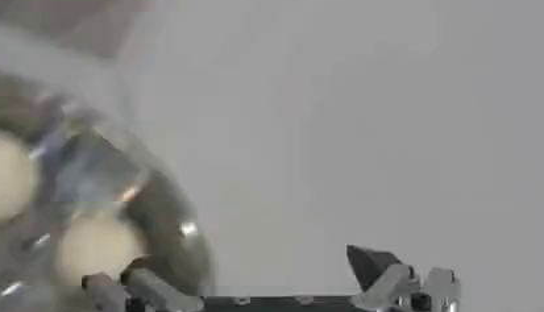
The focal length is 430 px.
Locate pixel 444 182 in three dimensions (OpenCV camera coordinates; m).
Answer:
(0.167, 0.026, 0.428)

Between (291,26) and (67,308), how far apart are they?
434 mm

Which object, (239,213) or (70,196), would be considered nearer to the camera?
(70,196)

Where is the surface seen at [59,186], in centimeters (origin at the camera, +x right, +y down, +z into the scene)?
(-19.0, 2.7, 37.2)

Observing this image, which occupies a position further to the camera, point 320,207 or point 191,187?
point 191,187

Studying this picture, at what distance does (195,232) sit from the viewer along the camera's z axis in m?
0.373

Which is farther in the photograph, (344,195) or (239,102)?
(239,102)

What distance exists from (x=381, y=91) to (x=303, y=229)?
18.5 cm

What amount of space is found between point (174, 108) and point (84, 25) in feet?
1.101

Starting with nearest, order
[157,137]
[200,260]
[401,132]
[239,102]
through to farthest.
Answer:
[200,260] → [401,132] → [239,102] → [157,137]

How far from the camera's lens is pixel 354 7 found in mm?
527

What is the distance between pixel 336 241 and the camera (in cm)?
49.4

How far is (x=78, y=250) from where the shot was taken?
1.110 ft

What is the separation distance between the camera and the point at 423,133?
44.9 centimetres

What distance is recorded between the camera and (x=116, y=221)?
36.1cm

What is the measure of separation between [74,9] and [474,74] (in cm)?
76.9

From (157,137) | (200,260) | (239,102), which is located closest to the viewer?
(200,260)

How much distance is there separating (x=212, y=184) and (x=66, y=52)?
407 mm

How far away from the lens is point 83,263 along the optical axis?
0.333m

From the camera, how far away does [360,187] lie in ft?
1.597

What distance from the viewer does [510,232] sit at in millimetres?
386

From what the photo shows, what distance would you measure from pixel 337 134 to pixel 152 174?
0.228 meters

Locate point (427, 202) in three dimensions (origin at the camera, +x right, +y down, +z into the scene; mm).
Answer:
(153, 46, 436)
